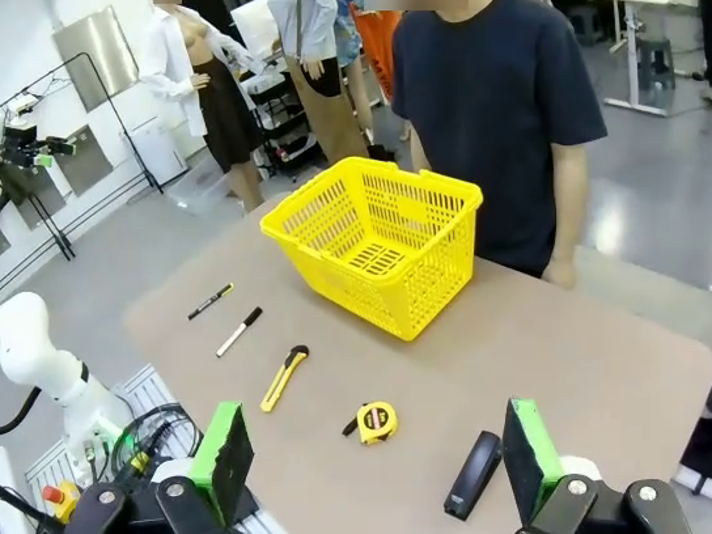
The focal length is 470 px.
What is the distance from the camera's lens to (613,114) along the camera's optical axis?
2.93m

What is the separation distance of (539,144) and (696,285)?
1457 mm

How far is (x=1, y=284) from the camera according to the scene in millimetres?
3589

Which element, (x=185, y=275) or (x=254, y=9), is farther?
(x=254, y=9)

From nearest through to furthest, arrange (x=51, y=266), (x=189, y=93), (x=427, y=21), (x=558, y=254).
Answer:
(x=427, y=21), (x=558, y=254), (x=189, y=93), (x=51, y=266)

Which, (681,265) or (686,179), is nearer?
(681,265)

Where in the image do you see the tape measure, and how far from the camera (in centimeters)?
(372,423), 68.3 centimeters

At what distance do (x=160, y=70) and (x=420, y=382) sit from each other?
2.10m

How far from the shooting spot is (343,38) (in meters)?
2.41

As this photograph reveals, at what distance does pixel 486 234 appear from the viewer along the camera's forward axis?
3.354 ft

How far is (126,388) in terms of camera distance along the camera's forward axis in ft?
3.73

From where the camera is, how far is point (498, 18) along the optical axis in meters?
0.72

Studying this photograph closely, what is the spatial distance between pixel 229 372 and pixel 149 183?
4.04 m

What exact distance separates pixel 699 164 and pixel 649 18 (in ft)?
7.82

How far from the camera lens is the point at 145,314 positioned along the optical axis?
3.638ft

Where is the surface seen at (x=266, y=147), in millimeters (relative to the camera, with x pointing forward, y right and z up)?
(3462, -679, 901)

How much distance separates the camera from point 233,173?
2622 millimetres

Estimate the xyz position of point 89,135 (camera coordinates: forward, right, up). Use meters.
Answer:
(3.807, -2.474, 1.209)
